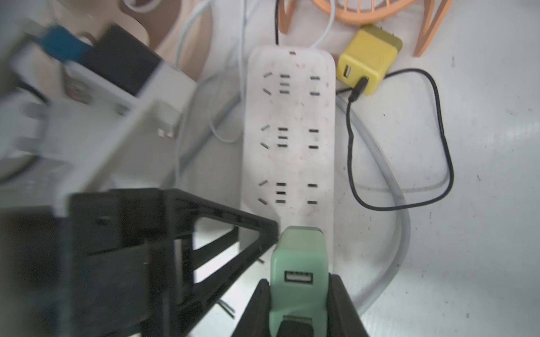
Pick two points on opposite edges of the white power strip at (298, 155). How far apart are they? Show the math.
Actual size ≈ 7.5 cm
Edges: (243, 154), (334, 156)
Apparent size = √((334 − 243)² + (156 − 154)²) = 91 px
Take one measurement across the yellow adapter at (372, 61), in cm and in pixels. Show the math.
Actual size ≈ 3.9 cm
Edges: (347, 46), (387, 70)
Apparent size = √((387 − 347)² + (70 − 46)²) = 47 px
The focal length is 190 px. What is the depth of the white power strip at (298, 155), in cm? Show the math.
Depth = focal length × actual size / apparent size = 190 × 7.5 / 91 = 15.7 cm
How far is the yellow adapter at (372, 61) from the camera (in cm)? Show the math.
Depth = focal length × actual size / apparent size = 190 × 3.9 / 47 = 15.8 cm
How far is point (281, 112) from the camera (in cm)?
15.9
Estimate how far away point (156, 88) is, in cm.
9.4
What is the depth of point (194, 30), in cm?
20.1
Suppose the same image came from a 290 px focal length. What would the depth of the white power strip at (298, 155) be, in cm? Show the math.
Depth = focal length × actual size / apparent size = 290 × 7.5 / 91 = 23.9 cm
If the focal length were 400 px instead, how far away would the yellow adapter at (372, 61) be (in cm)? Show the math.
Depth = focal length × actual size / apparent size = 400 × 3.9 / 47 = 33.2 cm
